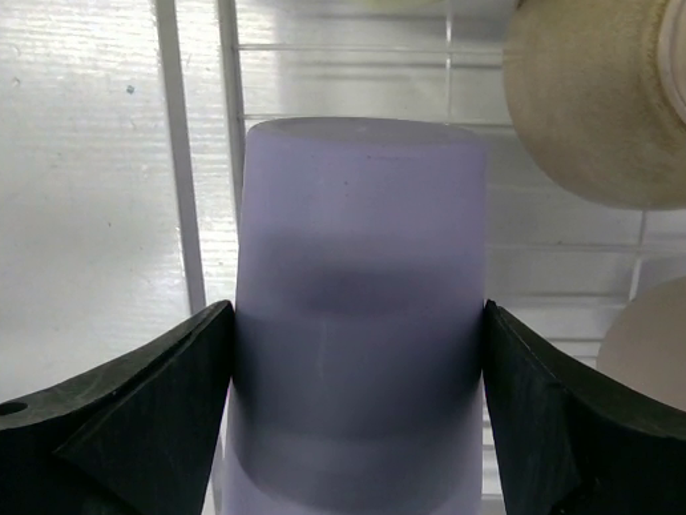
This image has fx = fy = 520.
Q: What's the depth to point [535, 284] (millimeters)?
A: 268 mm.
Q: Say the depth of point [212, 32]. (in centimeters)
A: 24.3 cm.
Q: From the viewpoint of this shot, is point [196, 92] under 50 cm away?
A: Yes.
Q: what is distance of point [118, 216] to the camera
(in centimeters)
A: 27.4 cm.
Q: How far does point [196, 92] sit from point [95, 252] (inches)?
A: 4.0 in.
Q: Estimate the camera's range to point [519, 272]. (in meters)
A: 0.267 m.
